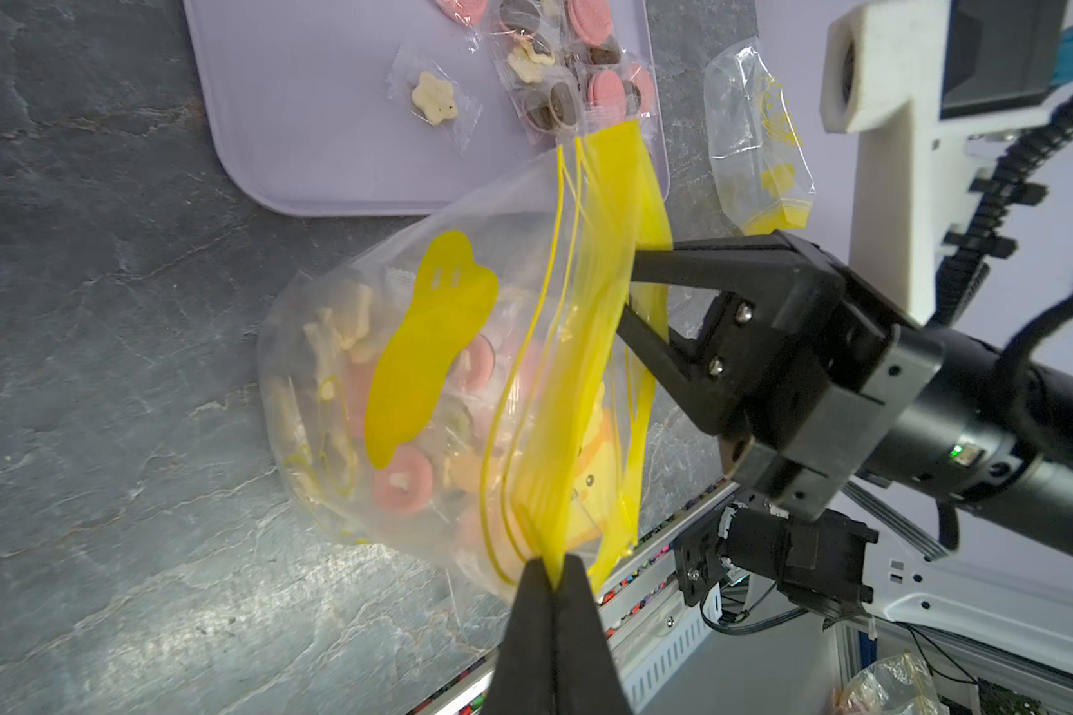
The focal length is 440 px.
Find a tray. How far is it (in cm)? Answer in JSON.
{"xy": [294, 90], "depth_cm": 24.1}
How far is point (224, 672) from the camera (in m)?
0.21
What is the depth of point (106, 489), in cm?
19.1
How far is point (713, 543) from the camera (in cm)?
46.9
